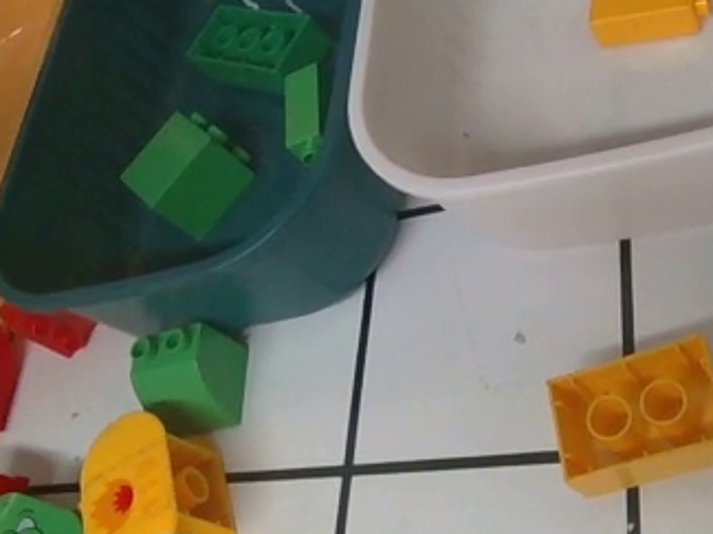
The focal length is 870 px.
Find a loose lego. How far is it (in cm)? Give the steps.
Pixel: (643, 412)
Opposite edges: (623, 359), (657, 477)
Size in pixels = √((657 - 623)² + (477 - 359)²) = 123 px
Real size ≈ 3.4 cm
Distance = focal length · real size / size in pixels = 870 · 3.4 / 123 = 24.0 cm
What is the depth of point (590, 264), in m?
0.29
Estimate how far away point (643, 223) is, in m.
0.28
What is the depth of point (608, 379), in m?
0.25
